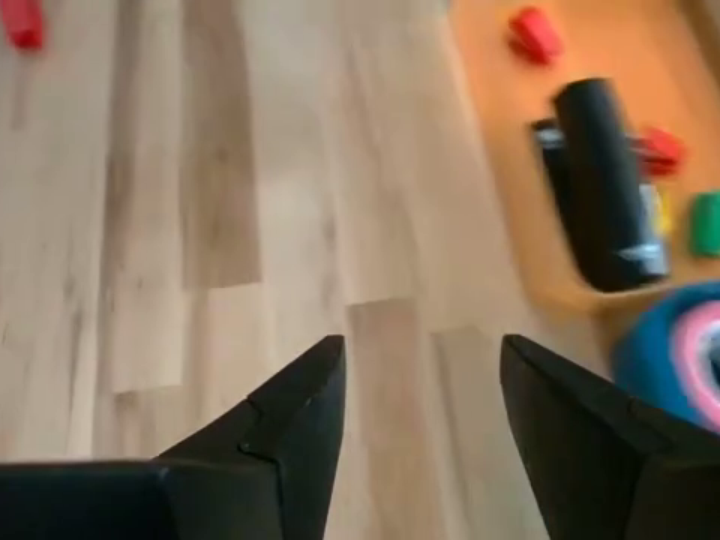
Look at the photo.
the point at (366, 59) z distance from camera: 32.9 cm
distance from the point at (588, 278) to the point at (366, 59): 20.2 cm
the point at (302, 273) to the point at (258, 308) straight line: 3.0 cm
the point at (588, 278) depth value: 26.7 cm
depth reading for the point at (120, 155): 30.0 cm
